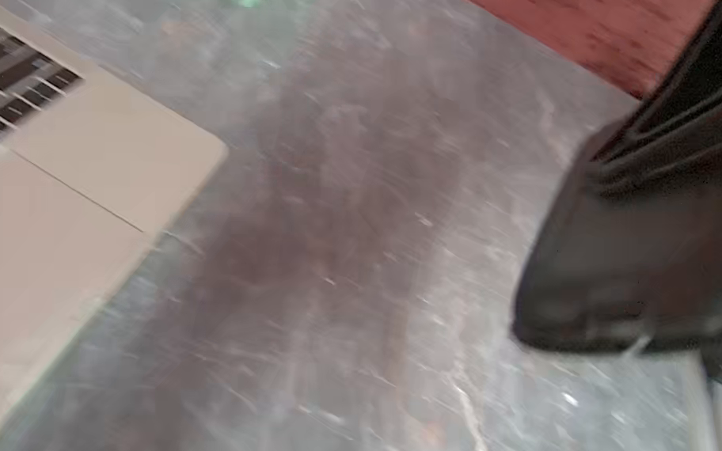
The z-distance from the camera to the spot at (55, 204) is twenty-four centimetres.
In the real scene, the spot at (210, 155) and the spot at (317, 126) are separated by nine centimetres, point to point.
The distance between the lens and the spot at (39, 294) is twenty-one centimetres.
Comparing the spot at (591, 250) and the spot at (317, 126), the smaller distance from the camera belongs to the spot at (591, 250).
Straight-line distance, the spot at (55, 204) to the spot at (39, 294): five centimetres.
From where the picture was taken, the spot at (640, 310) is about twelve centimetres away.
